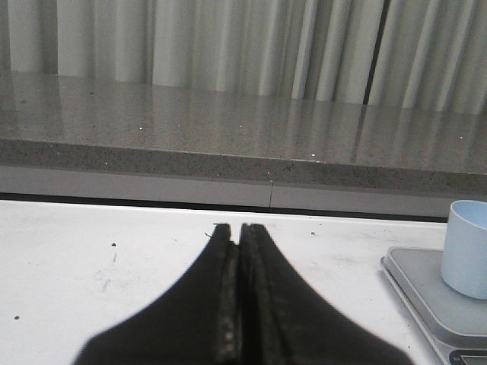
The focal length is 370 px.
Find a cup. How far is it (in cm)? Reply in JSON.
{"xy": [464, 262], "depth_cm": 37.9}
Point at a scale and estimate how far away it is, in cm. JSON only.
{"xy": [450, 317], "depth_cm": 36.0}
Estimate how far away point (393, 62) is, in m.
1.058
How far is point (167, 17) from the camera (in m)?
0.978
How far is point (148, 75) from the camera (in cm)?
108.6
